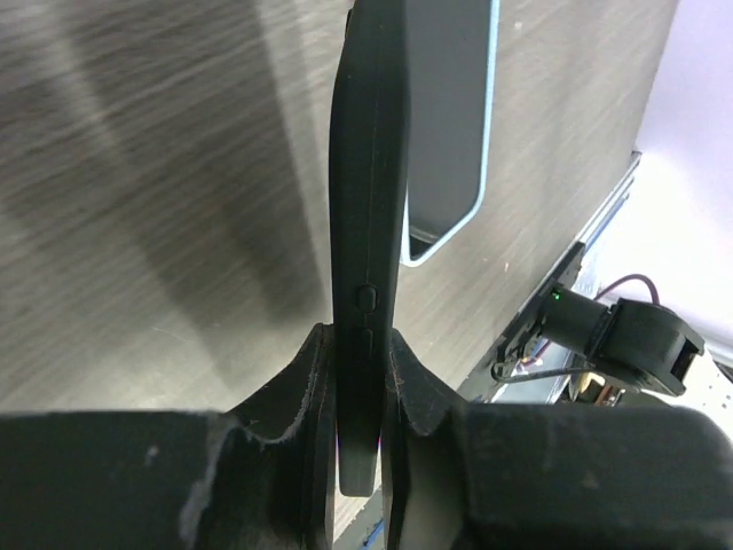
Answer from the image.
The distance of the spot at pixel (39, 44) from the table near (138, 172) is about 3.4 cm.
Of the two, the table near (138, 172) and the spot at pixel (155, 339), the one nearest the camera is the table near (138, 172).
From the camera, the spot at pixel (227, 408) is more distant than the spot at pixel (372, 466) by 6.8 cm.
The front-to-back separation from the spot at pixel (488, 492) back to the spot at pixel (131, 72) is 7.6 cm.
